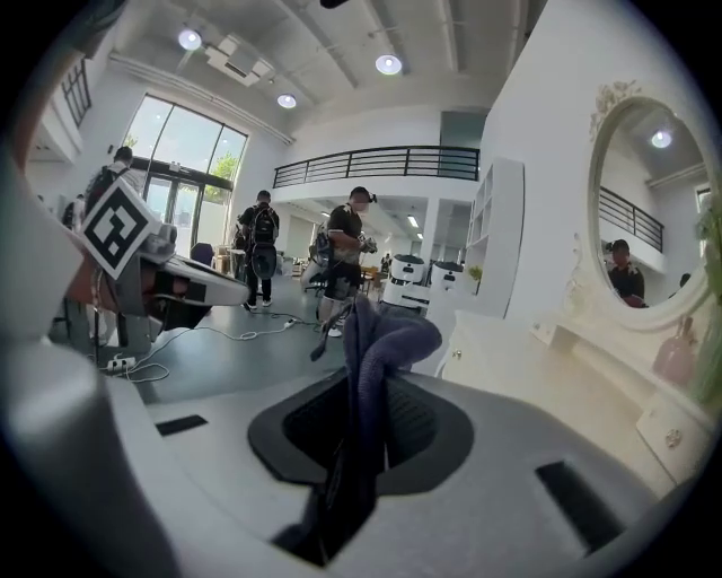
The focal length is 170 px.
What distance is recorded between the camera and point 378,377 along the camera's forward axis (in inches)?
3.42

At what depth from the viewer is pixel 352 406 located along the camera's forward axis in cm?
8.9

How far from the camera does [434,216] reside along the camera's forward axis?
311.1 cm

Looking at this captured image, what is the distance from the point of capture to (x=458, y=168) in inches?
116.54

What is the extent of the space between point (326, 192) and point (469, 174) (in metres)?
3.49

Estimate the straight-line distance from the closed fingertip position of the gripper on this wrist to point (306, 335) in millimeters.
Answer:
1834

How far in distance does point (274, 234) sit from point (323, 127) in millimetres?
4589

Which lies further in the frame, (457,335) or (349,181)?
(349,181)

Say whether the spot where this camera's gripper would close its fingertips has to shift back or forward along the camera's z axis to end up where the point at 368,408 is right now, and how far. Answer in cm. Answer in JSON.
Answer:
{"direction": "back", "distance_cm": 2.4}

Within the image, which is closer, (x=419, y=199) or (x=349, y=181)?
(x=419, y=199)

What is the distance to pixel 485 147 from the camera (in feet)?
6.83

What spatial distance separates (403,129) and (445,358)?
192.72 inches

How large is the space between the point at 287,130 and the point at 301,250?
4622 mm

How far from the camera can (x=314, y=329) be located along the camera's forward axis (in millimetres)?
1948

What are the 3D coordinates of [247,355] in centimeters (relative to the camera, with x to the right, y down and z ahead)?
(-97.1, 61.7, 120.2)

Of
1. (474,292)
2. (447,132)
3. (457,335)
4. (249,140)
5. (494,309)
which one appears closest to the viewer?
(457,335)

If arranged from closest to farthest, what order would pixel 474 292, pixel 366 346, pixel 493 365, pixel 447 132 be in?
pixel 366 346 → pixel 493 365 → pixel 474 292 → pixel 447 132

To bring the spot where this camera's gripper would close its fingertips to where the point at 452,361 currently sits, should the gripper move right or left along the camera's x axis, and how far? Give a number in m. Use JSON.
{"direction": "right", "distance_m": 0.333}

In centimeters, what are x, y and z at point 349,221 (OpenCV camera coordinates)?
(-14.0, -61.0, 166.3)

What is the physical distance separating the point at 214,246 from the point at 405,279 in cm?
496.4

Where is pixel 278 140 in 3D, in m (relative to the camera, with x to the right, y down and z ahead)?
(-2.996, -4.989, 4.578)

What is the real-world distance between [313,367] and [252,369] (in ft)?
1.56

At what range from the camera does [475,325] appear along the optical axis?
53.7cm

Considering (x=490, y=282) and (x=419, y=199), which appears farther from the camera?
(x=419, y=199)

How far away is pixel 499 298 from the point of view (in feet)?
3.43

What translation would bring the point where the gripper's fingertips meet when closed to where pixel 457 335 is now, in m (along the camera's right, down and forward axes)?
(0.370, 0.154, 0.479)

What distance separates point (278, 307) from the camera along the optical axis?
2.38 meters
